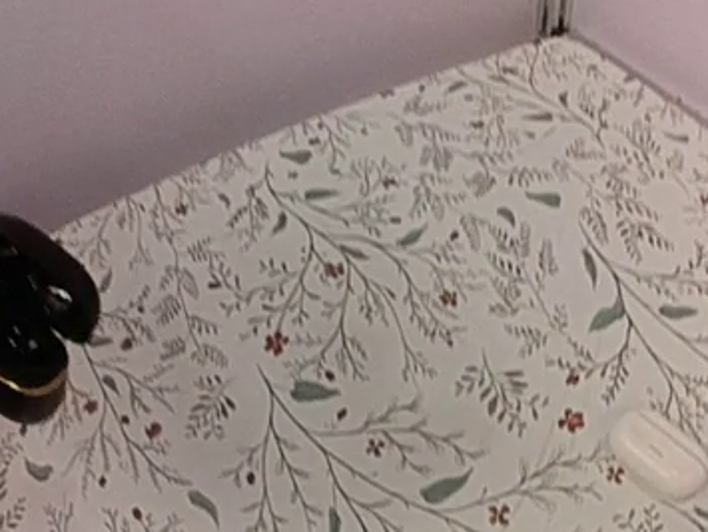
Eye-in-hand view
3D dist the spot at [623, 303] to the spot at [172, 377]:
324 mm.
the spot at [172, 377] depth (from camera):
463 mm.
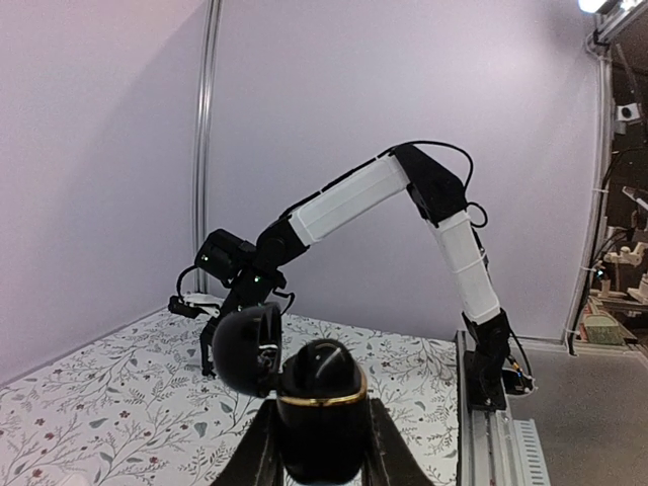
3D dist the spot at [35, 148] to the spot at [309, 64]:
645 mm.
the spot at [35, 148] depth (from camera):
459 mm.
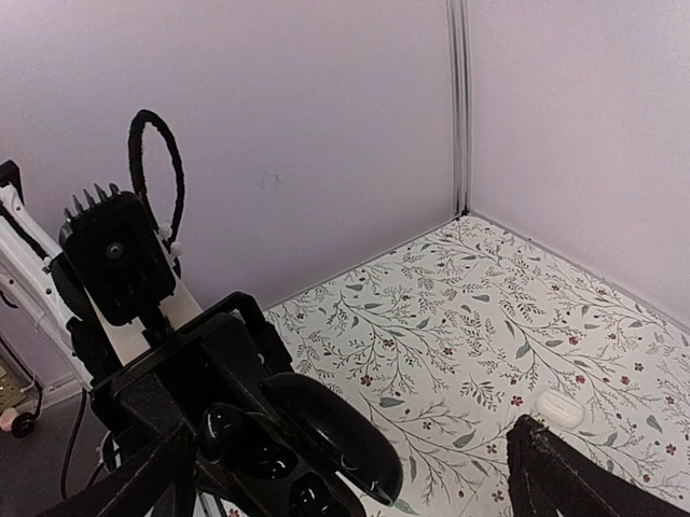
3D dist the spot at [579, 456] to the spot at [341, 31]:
654 mm.
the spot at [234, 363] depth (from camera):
138 mm.
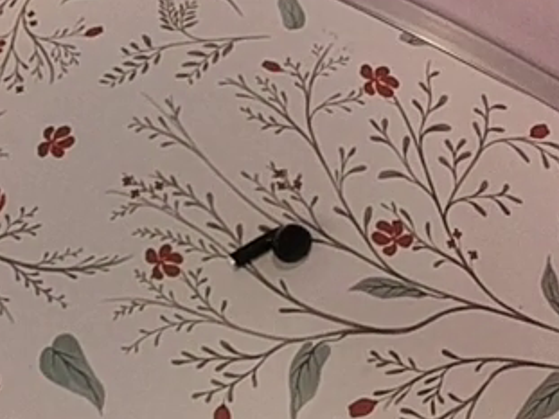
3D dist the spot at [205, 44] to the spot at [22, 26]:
94 mm.
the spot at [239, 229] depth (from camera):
239 mm.
